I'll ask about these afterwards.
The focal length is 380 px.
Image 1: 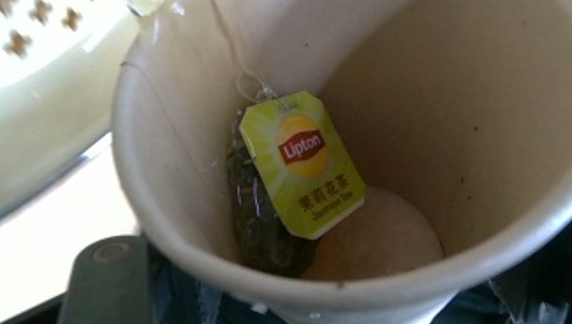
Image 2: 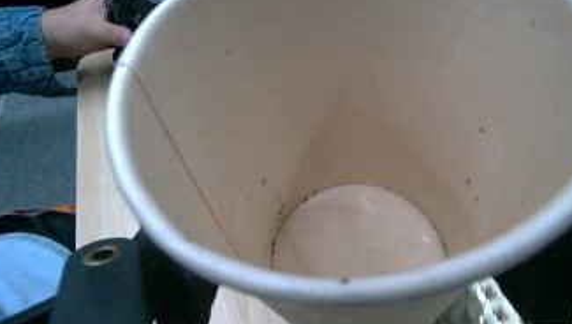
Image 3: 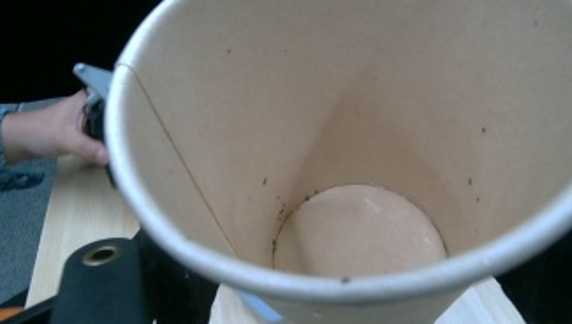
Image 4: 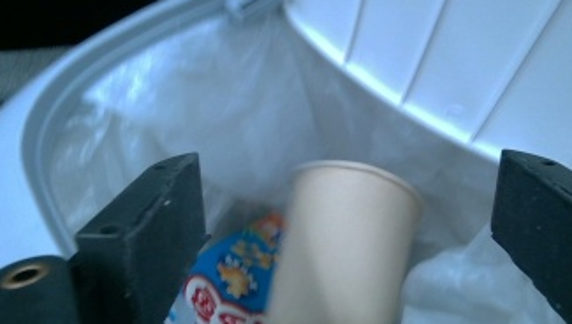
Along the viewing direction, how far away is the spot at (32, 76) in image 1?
Close to 11.2 centimeters.
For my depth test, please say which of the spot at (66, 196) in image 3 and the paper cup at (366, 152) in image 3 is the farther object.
Looks like the spot at (66, 196) in image 3.
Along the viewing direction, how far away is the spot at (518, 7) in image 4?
I'd estimate 11.1 centimeters.
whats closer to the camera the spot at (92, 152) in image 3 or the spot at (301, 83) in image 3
The spot at (301, 83) in image 3 is closer to the camera.
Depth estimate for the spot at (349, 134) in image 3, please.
14.3 centimeters.
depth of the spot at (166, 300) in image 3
Around 7.5 centimeters.
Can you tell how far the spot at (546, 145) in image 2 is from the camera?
About 6.9 centimeters.
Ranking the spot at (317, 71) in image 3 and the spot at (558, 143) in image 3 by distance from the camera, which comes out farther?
I'd go with the spot at (317, 71) in image 3.
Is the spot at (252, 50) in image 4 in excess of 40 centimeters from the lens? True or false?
False
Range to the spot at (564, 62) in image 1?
The depth is 6.4 centimeters.
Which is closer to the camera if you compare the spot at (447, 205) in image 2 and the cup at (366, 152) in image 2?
Looks like the spot at (447, 205) in image 2.
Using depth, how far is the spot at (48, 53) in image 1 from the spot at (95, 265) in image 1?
Straight line: 8.0 centimeters.
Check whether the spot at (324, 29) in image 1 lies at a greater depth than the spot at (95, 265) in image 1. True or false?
True
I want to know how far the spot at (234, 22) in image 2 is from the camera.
The camera is 8.9 centimeters from the spot at (234, 22) in image 2.
